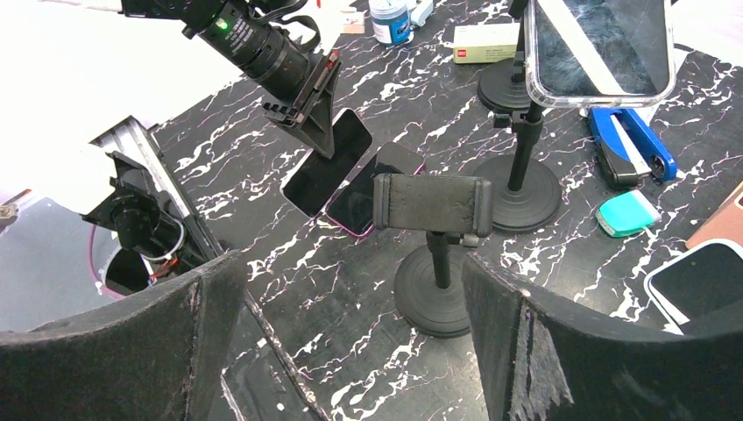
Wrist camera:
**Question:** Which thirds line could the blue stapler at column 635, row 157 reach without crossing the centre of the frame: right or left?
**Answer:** right

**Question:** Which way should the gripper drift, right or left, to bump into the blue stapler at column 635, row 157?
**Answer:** right

